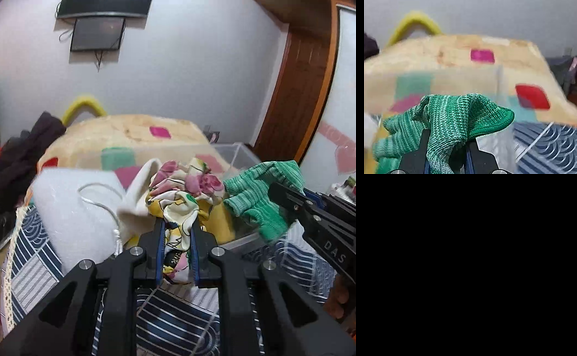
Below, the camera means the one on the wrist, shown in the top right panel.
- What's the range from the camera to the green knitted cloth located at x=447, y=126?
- ~0.098 m.
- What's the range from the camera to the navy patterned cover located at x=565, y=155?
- ~0.204 m.
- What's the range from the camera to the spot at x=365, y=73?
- ~0.553 m.
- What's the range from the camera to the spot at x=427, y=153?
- ~0.089 m.
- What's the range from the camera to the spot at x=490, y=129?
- ~0.106 m.
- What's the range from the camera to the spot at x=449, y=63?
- ~0.650 m.
